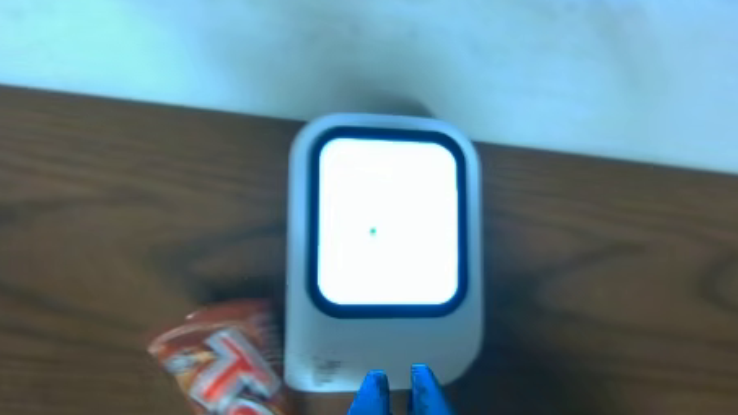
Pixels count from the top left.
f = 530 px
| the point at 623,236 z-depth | 13.3 inches |
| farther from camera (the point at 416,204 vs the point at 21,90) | The point at 21,90 |
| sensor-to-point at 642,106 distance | 12.1 inches |
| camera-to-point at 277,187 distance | 12.6 inches |
